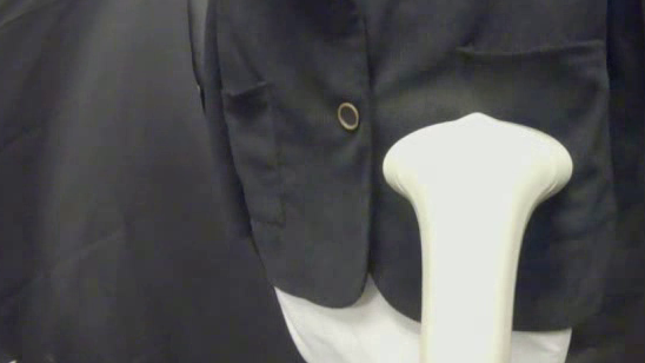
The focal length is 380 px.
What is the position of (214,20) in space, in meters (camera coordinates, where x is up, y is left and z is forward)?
(0.216, 0.148, 0.398)

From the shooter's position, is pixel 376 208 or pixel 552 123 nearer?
pixel 552 123

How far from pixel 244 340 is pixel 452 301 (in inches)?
47.82

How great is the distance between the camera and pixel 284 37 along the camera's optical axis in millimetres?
307

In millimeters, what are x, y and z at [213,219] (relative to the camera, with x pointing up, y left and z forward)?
(-109, 318, 1049)

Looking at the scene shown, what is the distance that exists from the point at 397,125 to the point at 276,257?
225mm

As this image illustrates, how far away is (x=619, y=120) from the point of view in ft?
0.66

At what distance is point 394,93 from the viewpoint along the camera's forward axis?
258 millimetres

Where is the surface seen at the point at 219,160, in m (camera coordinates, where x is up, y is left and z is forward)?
(0.031, 0.128, 0.451)

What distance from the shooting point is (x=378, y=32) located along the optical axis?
0.850ft

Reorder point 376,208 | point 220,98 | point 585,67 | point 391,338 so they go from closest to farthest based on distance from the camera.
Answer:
point 585,67
point 376,208
point 391,338
point 220,98

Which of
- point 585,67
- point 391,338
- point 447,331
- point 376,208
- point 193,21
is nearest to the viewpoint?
point 447,331

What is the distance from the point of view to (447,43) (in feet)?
0.76

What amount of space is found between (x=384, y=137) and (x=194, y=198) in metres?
0.84

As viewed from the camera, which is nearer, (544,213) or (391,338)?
(544,213)

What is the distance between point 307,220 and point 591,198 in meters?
0.24

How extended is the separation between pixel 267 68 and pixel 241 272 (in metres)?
0.93

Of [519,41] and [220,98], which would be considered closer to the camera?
[519,41]

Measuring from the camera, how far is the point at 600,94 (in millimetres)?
187

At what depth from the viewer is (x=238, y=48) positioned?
1.140 feet

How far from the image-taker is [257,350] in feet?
3.90

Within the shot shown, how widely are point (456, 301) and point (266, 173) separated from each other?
0.923 feet

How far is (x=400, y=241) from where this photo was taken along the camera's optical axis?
0.933 feet
